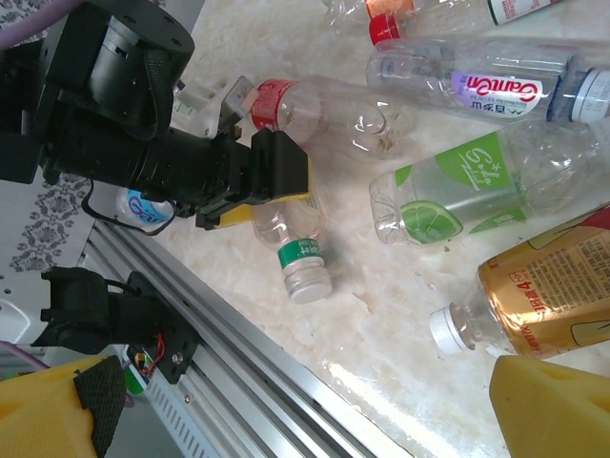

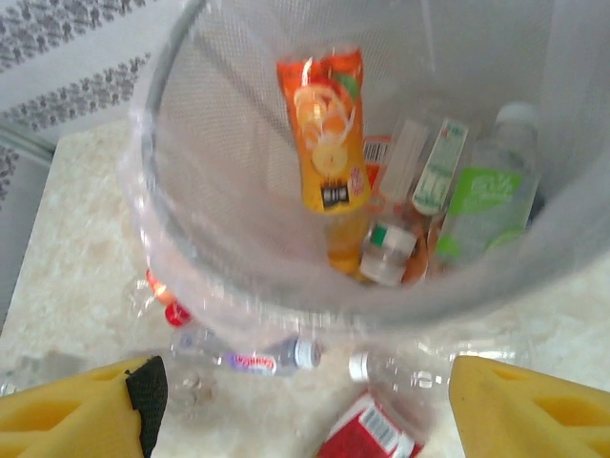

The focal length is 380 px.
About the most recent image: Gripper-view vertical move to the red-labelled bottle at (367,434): Down.
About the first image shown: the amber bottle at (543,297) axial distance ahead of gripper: 3.7 in.
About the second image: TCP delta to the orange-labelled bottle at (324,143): Right 0.6 in, up 0.3 in, forward 8.7 in.
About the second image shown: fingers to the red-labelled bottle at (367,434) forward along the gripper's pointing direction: 5.5 in.
